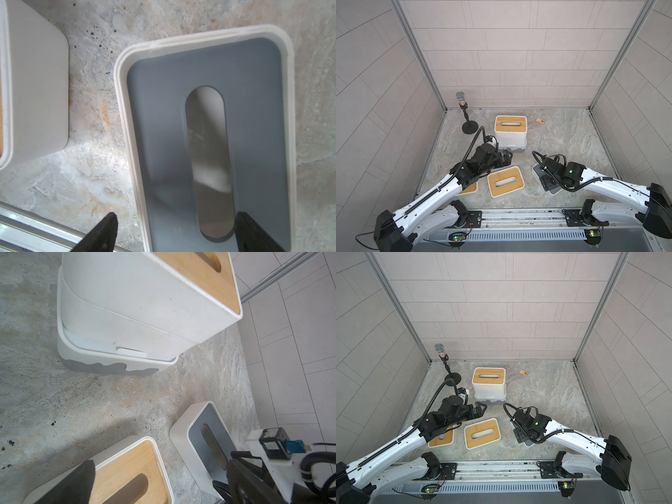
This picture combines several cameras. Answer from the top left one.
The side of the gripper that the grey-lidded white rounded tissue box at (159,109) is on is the left.
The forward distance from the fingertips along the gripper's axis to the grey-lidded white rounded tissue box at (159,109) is 1.8 inches.
